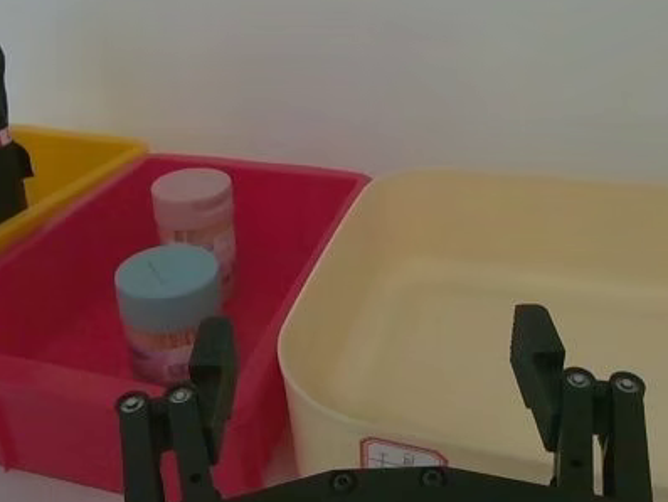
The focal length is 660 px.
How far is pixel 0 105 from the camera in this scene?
0.453 m

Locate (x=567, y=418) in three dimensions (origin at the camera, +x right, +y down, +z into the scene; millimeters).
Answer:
(50, 36, 145)

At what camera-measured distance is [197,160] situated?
48.5 centimetres

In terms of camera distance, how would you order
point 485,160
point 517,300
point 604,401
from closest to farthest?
1. point 604,401
2. point 517,300
3. point 485,160

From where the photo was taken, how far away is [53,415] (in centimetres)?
29.7

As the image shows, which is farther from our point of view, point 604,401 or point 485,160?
point 485,160

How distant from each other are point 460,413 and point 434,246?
0.454ft

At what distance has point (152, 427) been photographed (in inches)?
5.85

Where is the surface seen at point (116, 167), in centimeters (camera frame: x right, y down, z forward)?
(-15.5, -6.0, 47.3)

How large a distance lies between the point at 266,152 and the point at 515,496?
47.1 cm

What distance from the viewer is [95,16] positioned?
54.1 centimetres

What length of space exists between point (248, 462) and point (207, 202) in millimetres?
171

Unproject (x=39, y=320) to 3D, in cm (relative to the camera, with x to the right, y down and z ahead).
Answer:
(-17.2, 4.0, 39.6)

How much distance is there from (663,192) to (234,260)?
0.280 m

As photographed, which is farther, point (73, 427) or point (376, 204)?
point (376, 204)

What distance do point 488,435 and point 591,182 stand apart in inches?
7.07

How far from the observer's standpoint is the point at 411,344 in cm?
41.2

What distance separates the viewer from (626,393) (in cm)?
14.8

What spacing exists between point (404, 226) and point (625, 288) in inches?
6.11

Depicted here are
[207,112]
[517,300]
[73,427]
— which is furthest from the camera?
[207,112]

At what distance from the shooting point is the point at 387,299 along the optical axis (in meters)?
0.445

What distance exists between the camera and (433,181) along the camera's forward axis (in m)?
0.452
